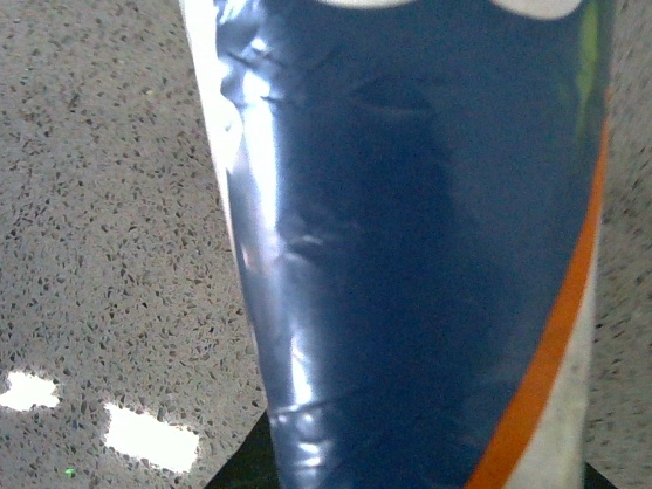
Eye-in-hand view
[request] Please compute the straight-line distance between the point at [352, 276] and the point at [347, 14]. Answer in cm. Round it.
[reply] 3 centimeters.
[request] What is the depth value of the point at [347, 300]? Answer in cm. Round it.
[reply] 6 centimeters.
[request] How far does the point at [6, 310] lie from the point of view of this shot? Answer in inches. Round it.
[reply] 7 inches.
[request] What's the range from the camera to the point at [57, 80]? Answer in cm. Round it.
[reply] 19 centimeters.
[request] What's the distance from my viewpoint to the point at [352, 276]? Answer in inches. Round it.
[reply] 2 inches.
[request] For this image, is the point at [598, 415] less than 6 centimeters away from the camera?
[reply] No.
